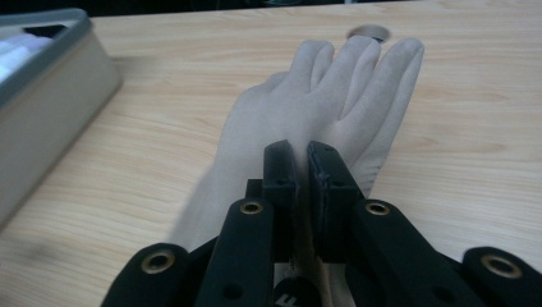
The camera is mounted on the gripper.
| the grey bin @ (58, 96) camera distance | 283 mm. |
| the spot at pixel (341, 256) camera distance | 80 mm. |
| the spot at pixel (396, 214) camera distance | 68 mm. |
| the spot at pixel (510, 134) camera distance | 218 mm. |
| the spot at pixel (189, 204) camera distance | 231 mm. |
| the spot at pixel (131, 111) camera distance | 326 mm. |
